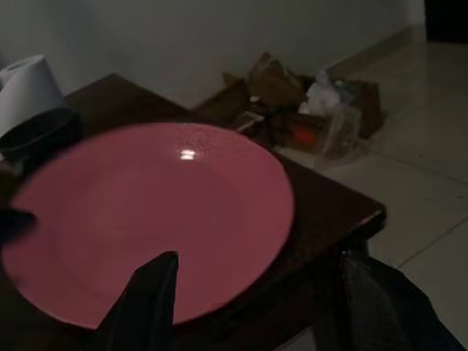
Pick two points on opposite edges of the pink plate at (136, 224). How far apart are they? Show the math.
Actual size: about 19.9 cm
Opposite edges: (29, 232), (293, 214)
Size in pixels = sqrt((293 - 29)^2 + (232 - 214)^2) = 265 px
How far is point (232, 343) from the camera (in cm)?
28.9
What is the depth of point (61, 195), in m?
0.386
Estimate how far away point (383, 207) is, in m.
0.315
